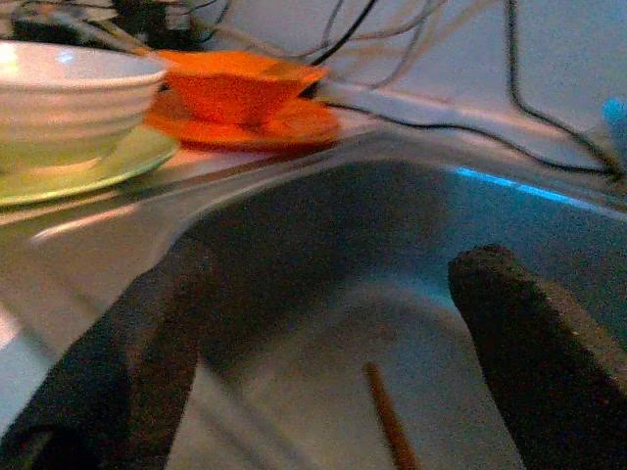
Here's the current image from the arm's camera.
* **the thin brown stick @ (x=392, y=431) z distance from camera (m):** 0.321
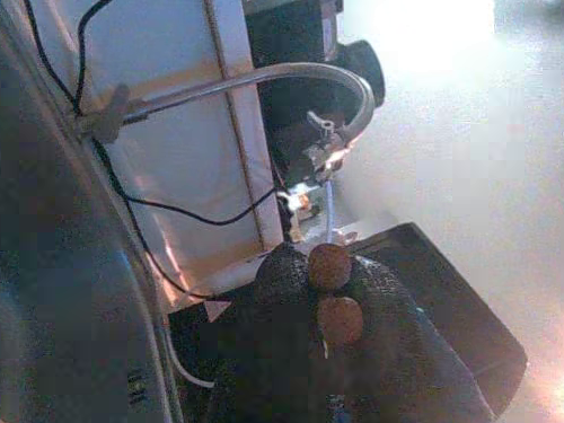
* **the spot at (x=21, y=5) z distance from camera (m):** 0.454
